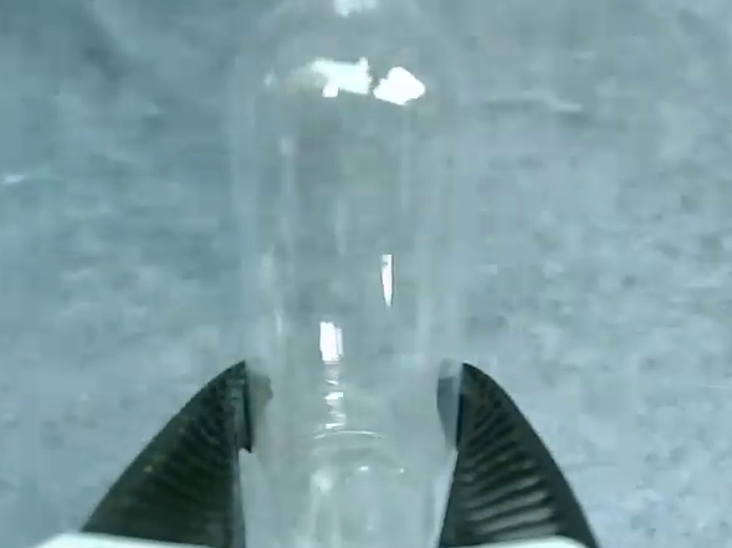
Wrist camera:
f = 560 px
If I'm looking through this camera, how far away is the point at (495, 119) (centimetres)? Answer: Close to 13.1 centimetres.
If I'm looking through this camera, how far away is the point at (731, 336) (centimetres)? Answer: Close to 14.9 centimetres.
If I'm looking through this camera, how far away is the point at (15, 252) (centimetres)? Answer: Close to 14.0 centimetres.
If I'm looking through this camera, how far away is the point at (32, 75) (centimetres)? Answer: Close to 12.7 centimetres.
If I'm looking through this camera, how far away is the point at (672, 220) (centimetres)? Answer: Close to 13.9 centimetres.
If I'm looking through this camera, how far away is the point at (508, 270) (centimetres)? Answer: Close to 14.2 centimetres.
